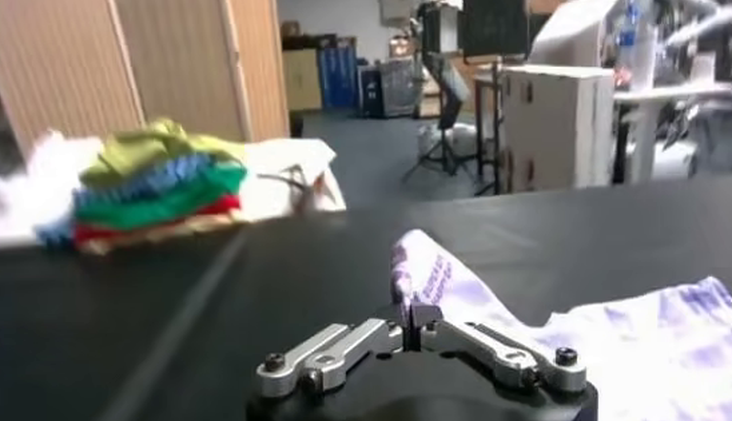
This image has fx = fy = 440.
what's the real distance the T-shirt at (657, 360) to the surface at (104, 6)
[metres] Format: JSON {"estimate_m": 2.33}
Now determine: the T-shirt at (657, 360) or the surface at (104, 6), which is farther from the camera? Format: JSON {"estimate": "surface at (104, 6)"}
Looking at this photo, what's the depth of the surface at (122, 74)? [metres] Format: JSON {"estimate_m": 2.03}
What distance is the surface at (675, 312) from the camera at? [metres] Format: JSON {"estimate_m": 0.31}
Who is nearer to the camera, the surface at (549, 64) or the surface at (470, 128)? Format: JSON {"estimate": "surface at (549, 64)"}
